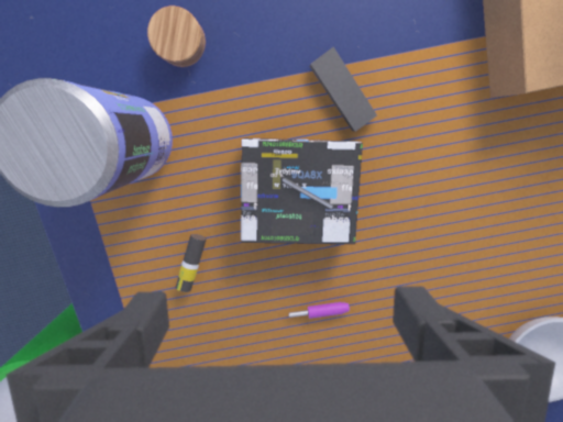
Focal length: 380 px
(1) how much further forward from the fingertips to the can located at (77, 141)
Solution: 82 mm
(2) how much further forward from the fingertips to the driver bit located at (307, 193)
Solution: 165 mm
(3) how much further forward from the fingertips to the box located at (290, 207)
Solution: 168 mm
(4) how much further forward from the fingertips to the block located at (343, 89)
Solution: 197 mm
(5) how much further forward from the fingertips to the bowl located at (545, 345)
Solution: 203 mm
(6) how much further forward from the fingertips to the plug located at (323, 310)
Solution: 193 mm
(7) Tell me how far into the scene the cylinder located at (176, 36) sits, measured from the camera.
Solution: 276 mm
